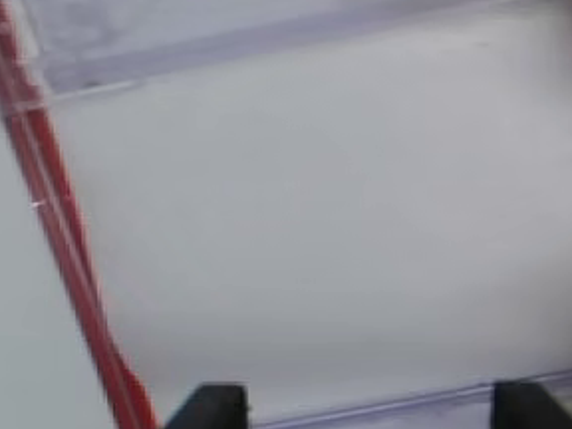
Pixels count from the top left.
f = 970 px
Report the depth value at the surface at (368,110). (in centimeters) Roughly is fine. The depth is 24 cm.
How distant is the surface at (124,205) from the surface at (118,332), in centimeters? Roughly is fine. Roughly 4 cm.
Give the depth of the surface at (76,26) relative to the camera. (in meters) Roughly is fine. I'd estimate 0.23 m.
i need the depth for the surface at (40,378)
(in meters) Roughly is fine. 0.27 m, roughly.
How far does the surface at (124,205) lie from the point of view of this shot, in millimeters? About 250 mm.
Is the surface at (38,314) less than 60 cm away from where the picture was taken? yes
